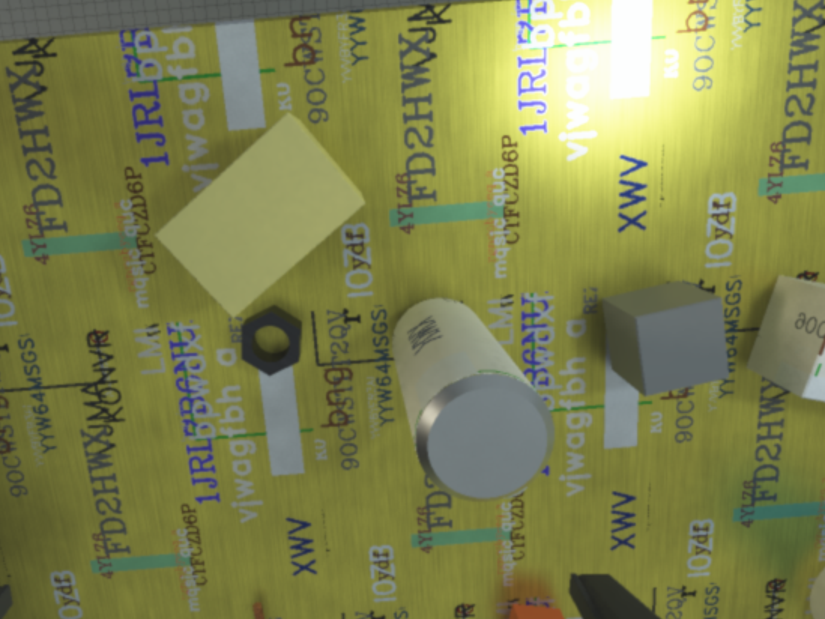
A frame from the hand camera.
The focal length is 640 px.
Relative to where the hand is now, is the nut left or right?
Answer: left
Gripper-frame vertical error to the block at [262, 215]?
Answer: up 5.6 centimeters
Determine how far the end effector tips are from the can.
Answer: 12.6 centimeters
